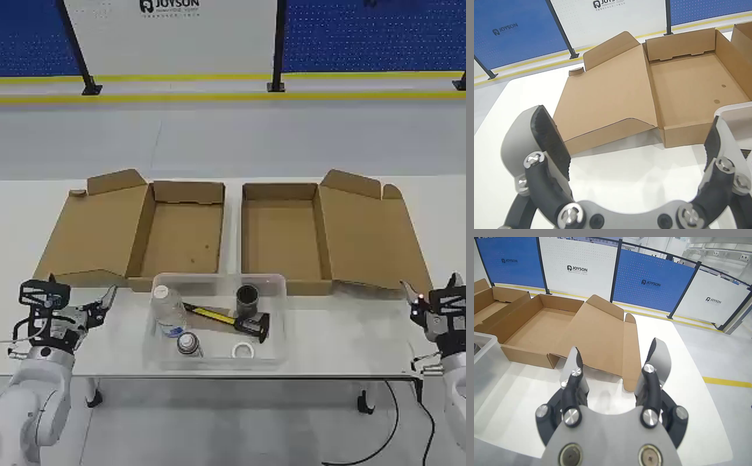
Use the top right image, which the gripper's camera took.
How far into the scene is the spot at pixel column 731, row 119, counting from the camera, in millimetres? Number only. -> 223
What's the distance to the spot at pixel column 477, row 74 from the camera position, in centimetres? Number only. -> 289.2
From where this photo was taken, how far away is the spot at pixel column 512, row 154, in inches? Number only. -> 3.8
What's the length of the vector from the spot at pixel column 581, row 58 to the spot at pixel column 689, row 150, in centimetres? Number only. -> 238.4
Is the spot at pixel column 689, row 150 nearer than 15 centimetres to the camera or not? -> nope
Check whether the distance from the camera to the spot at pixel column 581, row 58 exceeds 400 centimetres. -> nope
